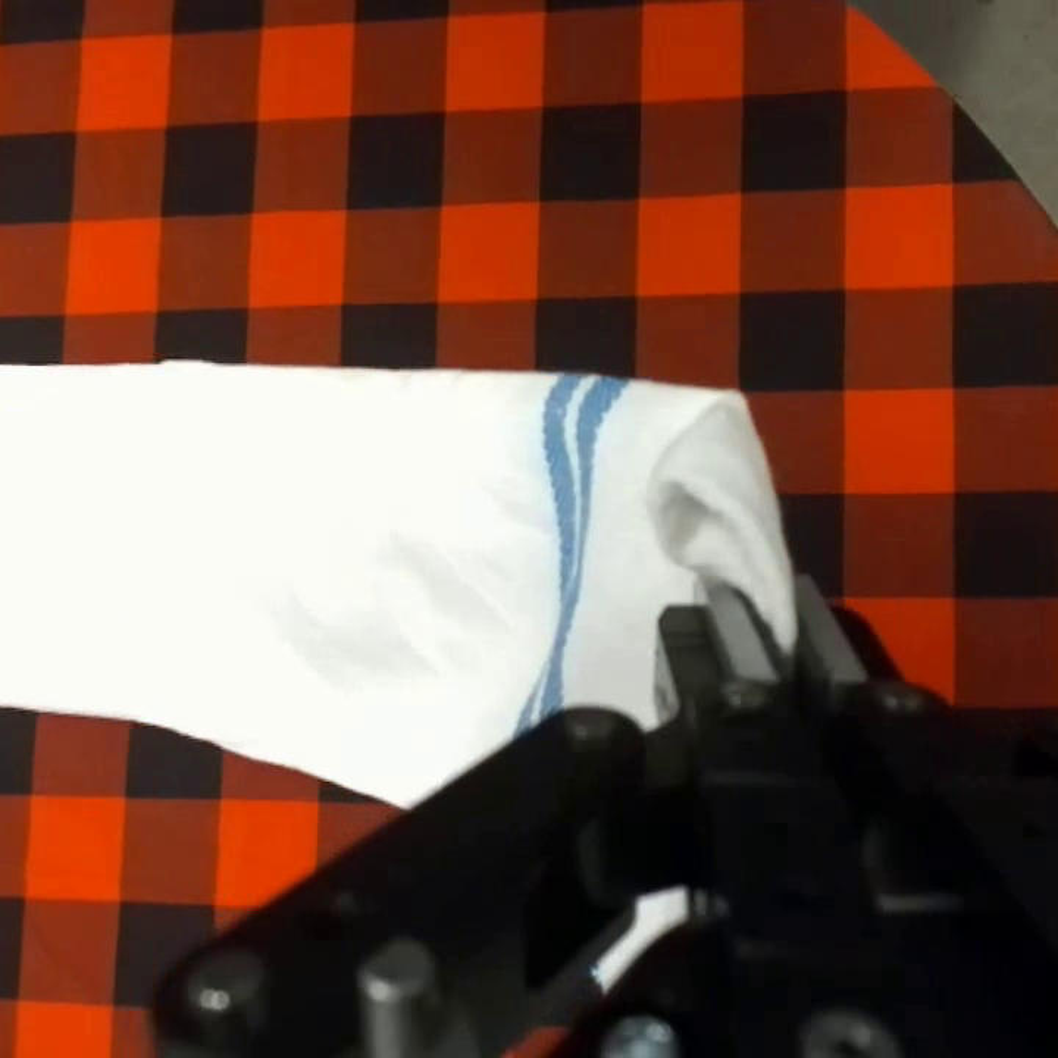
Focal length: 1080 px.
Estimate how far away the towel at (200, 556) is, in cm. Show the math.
Actual size ≈ 15.2 cm
Opposite edges: (194, 736), (208, 363)
Apparent size = √((208 − 194)² + (736 − 363)²) = 373 px
Depth = focal length × actual size / apparent size = 1080 × 15.2 / 373 = 44.0 cm
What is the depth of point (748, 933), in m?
0.084
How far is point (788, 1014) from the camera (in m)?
0.074
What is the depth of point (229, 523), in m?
0.432
